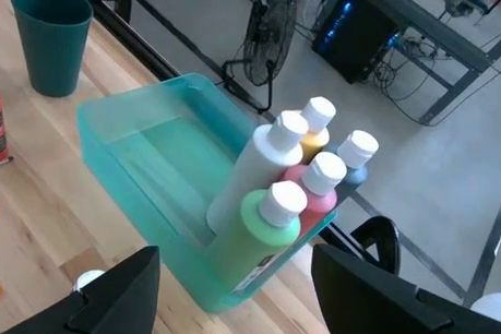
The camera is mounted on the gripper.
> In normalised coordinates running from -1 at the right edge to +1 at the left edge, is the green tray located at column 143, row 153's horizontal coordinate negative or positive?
positive
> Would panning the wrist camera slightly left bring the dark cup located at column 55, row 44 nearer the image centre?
yes
